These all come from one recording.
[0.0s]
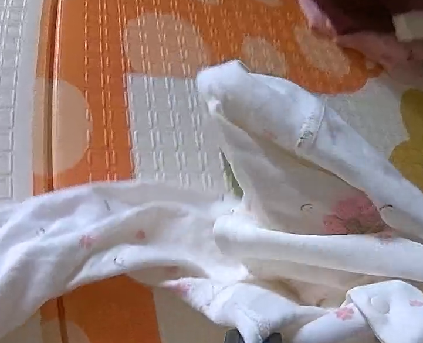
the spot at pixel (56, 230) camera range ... 23.3 centimetres
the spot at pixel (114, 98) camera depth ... 32.1 centimetres
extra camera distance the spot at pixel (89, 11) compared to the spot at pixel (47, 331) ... 12.9 centimetres
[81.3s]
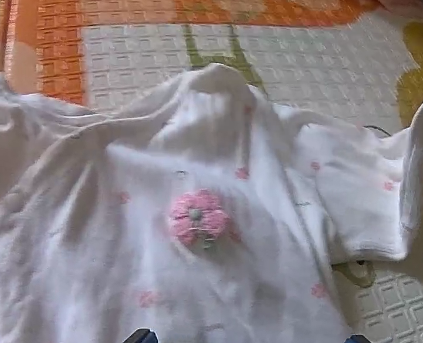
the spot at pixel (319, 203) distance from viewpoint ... 23.6 centimetres
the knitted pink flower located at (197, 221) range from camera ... 20.5 centimetres
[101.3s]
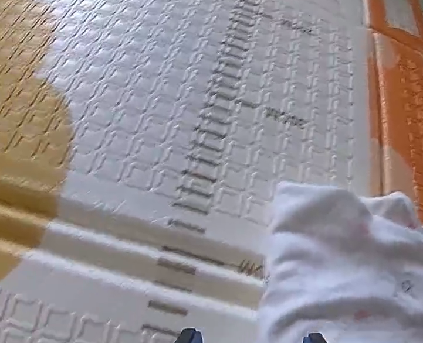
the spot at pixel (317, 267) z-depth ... 21.0 centimetres
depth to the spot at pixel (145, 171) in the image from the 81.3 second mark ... 22.5 centimetres
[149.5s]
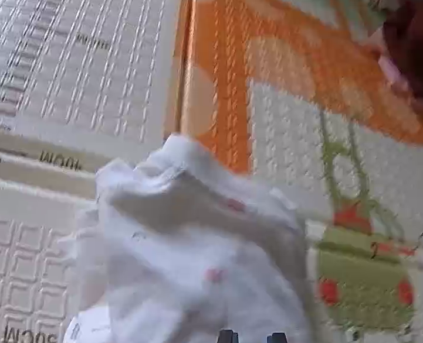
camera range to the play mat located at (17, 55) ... 28.9 centimetres
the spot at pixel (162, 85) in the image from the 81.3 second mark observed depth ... 26.2 centimetres
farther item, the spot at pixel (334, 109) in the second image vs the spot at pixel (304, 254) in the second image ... the spot at pixel (334, 109) in the second image
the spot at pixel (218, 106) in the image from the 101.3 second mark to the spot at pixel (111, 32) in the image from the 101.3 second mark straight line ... 9.9 centimetres
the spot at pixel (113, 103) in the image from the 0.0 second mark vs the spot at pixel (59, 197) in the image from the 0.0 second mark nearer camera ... the spot at pixel (59, 197) in the image from the 0.0 second mark
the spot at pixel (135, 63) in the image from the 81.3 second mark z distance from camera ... 29.3 centimetres
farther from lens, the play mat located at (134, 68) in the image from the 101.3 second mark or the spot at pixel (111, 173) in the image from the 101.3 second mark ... the play mat located at (134, 68) in the image from the 101.3 second mark
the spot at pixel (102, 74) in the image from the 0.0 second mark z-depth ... 32.8 centimetres
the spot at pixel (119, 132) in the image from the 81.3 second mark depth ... 23.4 centimetres
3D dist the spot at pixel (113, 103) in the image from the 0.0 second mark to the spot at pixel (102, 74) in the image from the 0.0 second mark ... 2.9 centimetres
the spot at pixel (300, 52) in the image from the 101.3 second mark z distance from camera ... 33.6 centimetres
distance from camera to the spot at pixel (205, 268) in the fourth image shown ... 19.2 centimetres
